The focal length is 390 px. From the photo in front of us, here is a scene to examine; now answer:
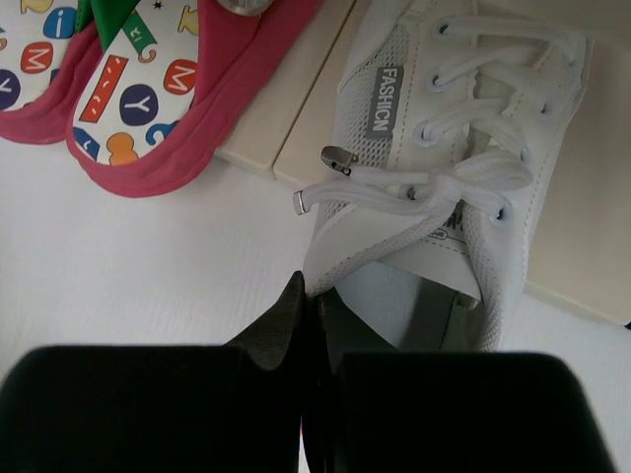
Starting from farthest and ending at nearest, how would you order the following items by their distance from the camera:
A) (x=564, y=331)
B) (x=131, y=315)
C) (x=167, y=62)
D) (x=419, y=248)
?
(x=131, y=315) > (x=564, y=331) > (x=167, y=62) > (x=419, y=248)

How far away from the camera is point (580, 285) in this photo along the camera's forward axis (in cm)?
22.0

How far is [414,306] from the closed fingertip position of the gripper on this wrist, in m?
0.063

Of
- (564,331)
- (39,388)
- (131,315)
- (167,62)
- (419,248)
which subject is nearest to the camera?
(39,388)

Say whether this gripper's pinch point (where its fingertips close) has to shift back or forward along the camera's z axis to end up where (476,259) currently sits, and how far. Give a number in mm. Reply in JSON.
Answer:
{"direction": "back", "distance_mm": 27}

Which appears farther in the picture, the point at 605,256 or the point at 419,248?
the point at 605,256

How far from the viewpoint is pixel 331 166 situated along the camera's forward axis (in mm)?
135

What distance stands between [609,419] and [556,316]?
67 millimetres

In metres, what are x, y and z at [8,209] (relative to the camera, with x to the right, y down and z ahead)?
(-0.233, -0.020, 0.289)

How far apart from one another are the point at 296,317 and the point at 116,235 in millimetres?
229

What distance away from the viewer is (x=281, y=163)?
24.6cm

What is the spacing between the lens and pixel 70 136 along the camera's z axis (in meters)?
0.219

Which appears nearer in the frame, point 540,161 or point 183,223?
point 540,161

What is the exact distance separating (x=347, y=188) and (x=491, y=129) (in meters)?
0.052

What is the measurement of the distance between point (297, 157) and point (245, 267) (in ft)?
0.274

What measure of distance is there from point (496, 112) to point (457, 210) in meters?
0.037

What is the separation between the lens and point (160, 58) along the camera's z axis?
0.221m

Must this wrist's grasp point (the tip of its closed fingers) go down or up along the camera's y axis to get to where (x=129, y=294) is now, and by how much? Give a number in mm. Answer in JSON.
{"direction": "down", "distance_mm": 23}

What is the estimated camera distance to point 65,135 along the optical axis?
0.244 meters

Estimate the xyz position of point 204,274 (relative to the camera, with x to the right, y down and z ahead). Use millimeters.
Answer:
(-78, 27, 268)

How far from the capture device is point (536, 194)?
0.128 metres

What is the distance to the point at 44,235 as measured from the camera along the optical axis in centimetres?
28.3

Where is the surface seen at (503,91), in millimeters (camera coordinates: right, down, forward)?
(66, -51, 134)

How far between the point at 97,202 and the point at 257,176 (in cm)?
12.2

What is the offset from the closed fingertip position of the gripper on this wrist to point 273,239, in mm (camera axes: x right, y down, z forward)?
(-27, -15, 117)

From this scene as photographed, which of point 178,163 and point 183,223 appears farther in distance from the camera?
point 183,223

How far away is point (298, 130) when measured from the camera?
0.813 feet
